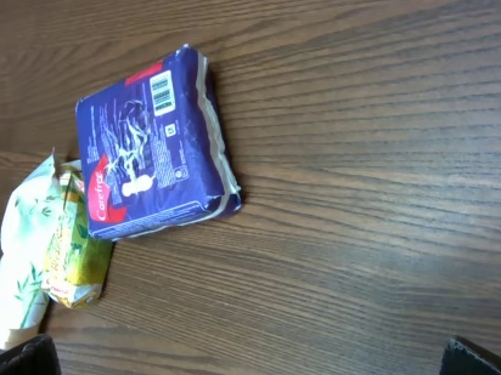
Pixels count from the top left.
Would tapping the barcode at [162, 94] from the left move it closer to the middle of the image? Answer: Yes.
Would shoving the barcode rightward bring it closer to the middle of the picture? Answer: Yes.
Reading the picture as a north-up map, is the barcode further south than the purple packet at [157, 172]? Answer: No.
